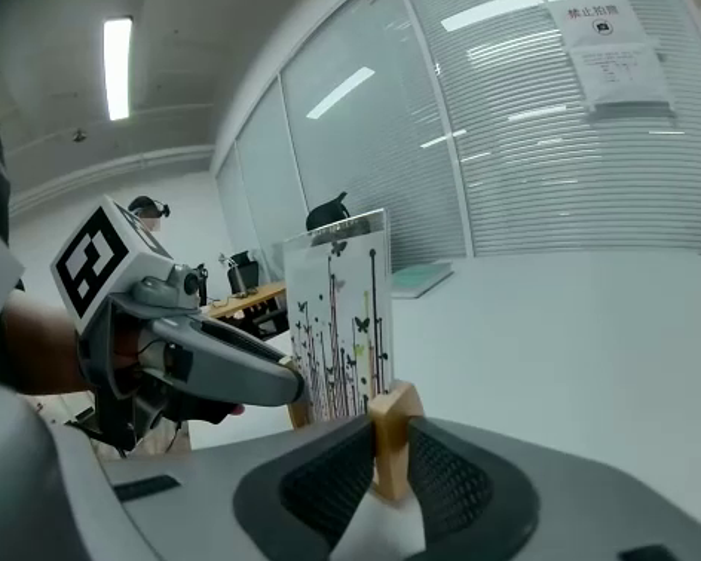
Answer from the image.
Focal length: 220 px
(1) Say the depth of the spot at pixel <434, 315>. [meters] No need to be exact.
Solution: About 0.41m
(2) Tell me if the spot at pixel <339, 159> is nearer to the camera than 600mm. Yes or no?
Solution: No
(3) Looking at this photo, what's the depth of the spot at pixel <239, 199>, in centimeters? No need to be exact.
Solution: About 278cm
